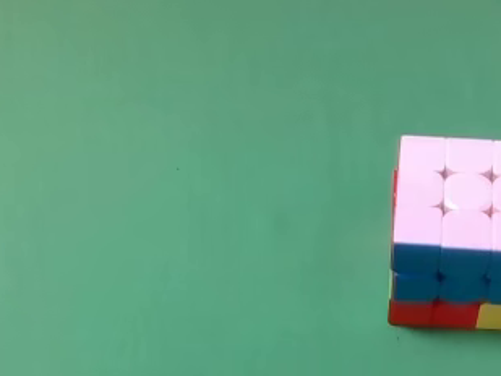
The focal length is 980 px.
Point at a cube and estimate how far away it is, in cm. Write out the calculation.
Pixel: (466, 195)
Edges: (463, 327), (469, 137)
Apparent span = sqrt((469 - 463)**2 + (327 - 137)**2) = 190 px
True span ~ 7.7 cm
Depth = focal length * true span / apparent span = 980 * 7.7 / 190 = 39.7 cm
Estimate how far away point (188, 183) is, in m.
0.460
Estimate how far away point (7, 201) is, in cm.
45.8
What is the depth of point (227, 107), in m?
0.486
